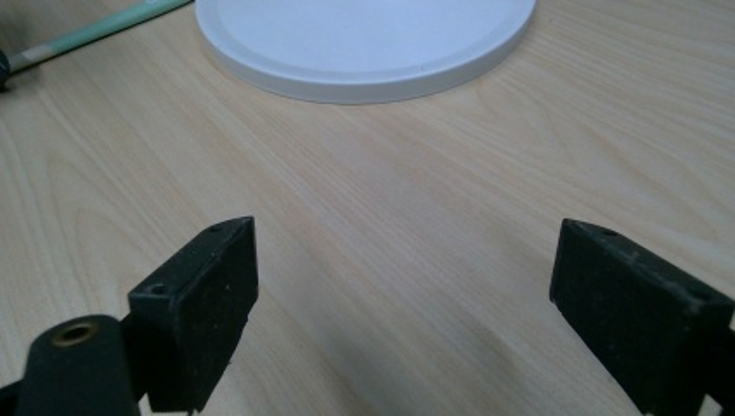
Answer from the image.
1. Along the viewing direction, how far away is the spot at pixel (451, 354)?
12.0 cm
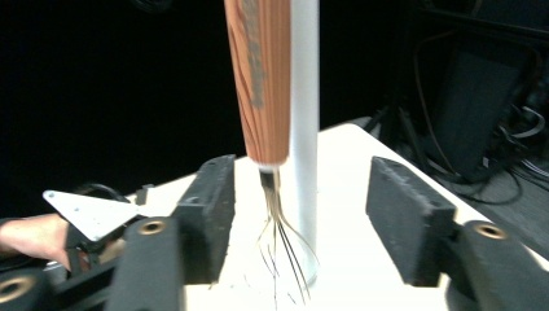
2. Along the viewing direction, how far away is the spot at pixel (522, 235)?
117.8 cm
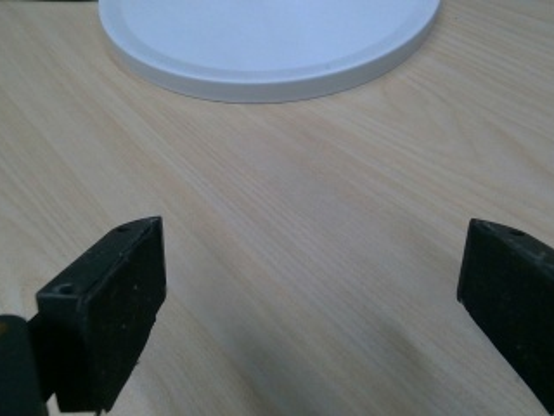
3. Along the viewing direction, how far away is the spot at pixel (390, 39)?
19.3 cm
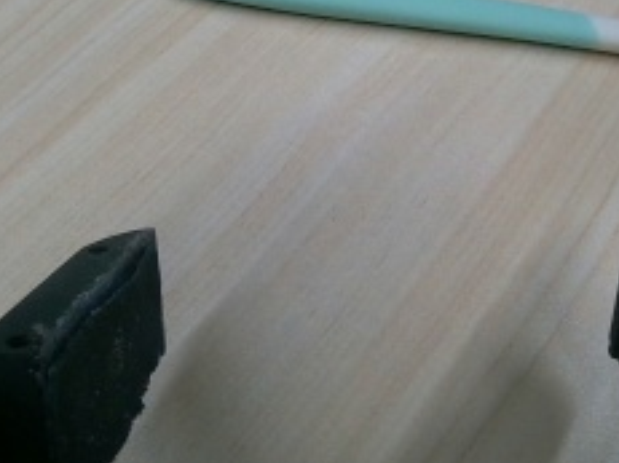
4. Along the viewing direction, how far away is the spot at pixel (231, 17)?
14.8 cm
